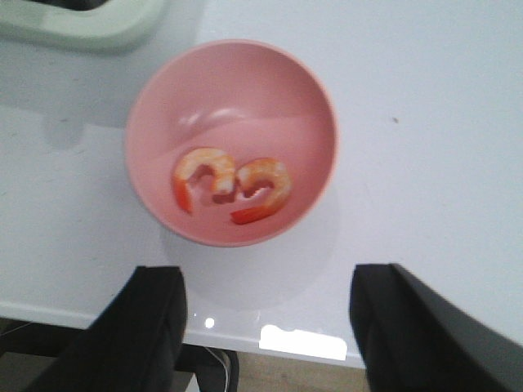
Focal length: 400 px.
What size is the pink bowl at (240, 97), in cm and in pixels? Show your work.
Real size ≈ 13.8 cm
Opposite edges: (156, 217), (306, 68)
Apparent size = √((306 − 156)² + (217 − 68)²) = 211 px
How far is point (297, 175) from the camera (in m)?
0.293
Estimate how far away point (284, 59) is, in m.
0.272
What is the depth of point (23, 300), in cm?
29.0
